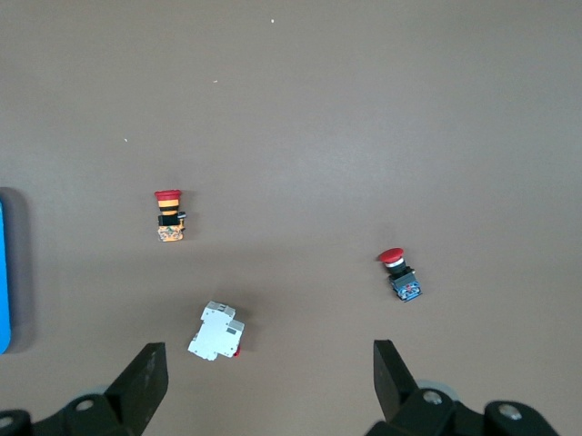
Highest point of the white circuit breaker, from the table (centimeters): 4
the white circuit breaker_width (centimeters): 6
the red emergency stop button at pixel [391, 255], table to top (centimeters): 3
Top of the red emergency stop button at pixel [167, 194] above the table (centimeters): 3
